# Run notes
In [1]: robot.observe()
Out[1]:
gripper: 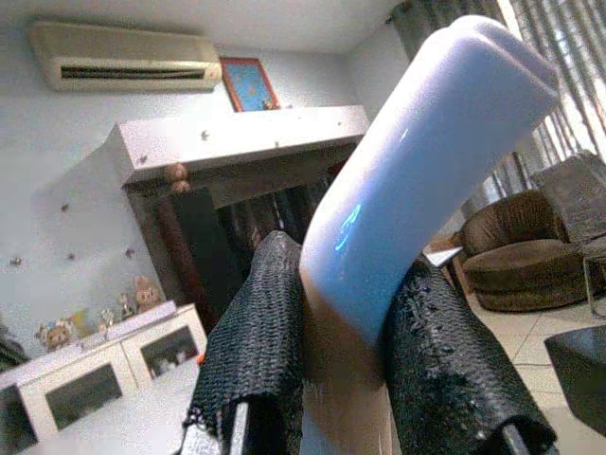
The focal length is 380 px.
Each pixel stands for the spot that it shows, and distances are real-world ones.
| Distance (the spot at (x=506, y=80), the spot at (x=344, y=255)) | 0.041 m |
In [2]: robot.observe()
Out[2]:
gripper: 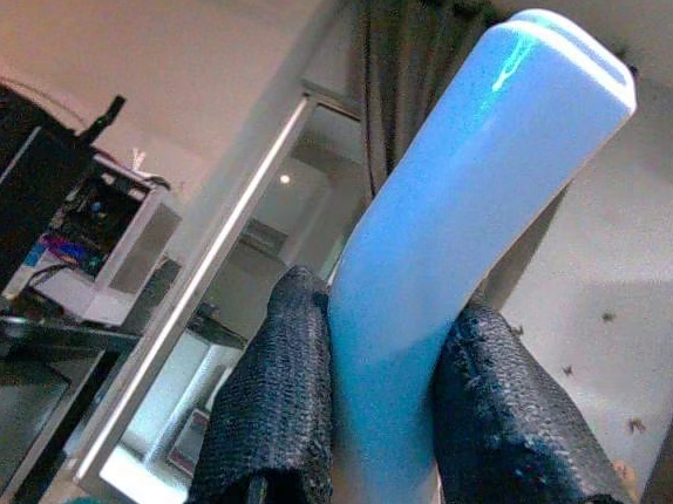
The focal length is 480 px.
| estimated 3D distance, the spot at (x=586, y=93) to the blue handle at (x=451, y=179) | 0.022 m |
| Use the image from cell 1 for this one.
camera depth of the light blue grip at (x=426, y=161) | 0.068 m |
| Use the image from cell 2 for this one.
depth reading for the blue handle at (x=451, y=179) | 0.069 m |
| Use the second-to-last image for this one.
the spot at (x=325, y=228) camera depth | 0.074 m |
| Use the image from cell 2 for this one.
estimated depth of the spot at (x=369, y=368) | 0.075 m |
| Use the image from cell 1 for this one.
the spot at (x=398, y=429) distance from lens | 0.064 m |
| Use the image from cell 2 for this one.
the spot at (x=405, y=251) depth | 0.072 m |
